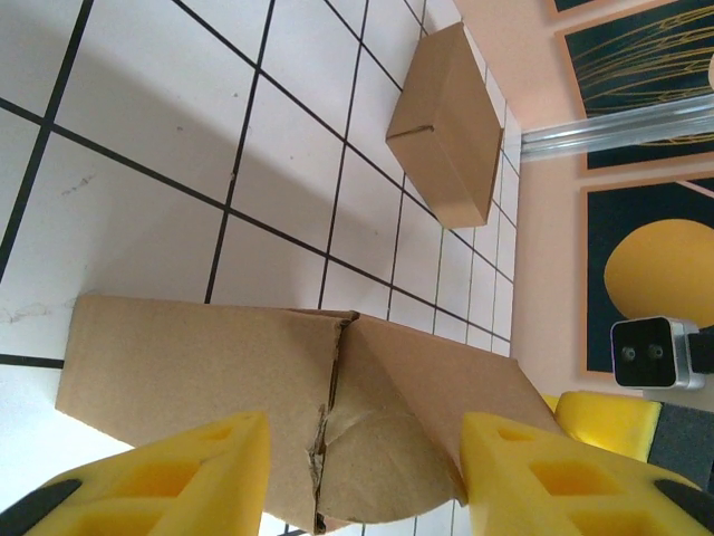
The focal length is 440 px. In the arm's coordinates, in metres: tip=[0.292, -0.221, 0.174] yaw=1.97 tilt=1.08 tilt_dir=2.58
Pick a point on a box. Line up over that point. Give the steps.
Box: at (201, 370)
Spot straight below the gripper: (35, 366)
Error right in the picture ≈ 0.010 m
Error up in the picture ≈ 0.006 m
Picture right, in the arm's axes = (cos(yaw), sin(yaw)) = (cos(1.97), sin(1.97)) = (-0.389, 0.921)
Picture up, in the arm's axes = (-sin(yaw), cos(yaw)) = (-0.921, -0.389)
Move = error right * picture right + error up * picture up = 0.010 * (-0.389, 0.921) + 0.006 * (-0.921, -0.389) = (-0.009, 0.007) m
Target = tip + move = (0.292, -0.221) + (-0.009, 0.007) = (0.283, -0.214) m
Length of the move = sqrt((-0.009)^2 + 0.007^2) = 0.011 m
Lined up already (within 0.02 m)? 0.011 < 0.02, so yes
